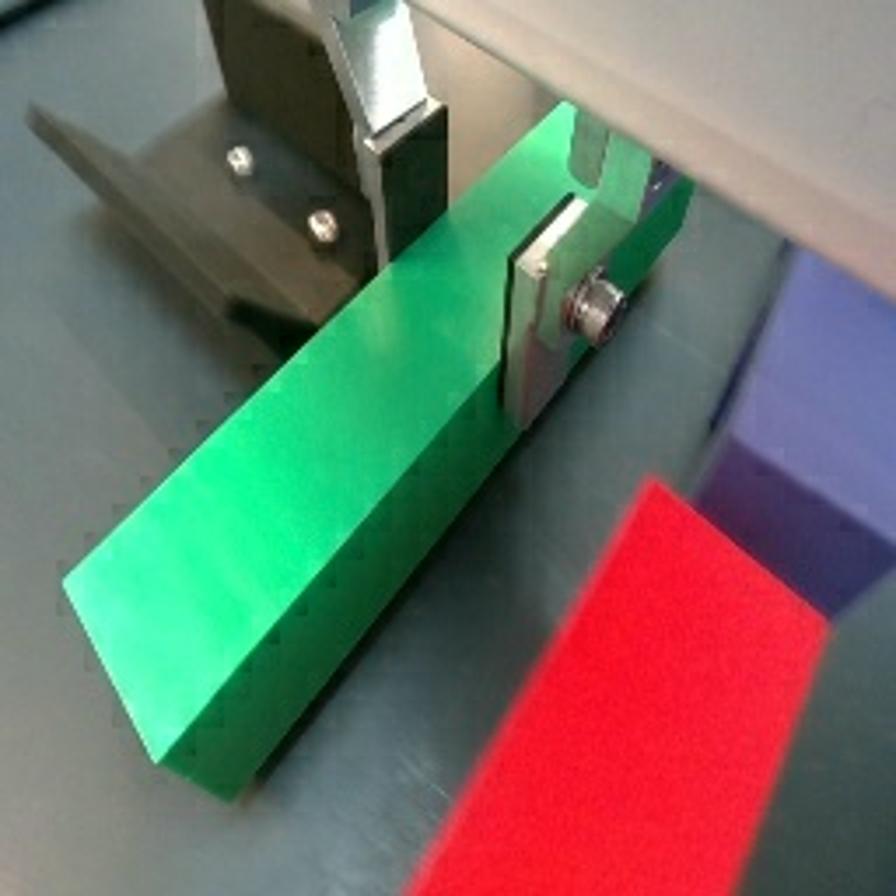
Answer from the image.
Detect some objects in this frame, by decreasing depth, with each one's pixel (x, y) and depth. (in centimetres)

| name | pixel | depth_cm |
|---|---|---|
| blue block | [803, 467] | 9.1 |
| red block | [645, 750] | 7.1 |

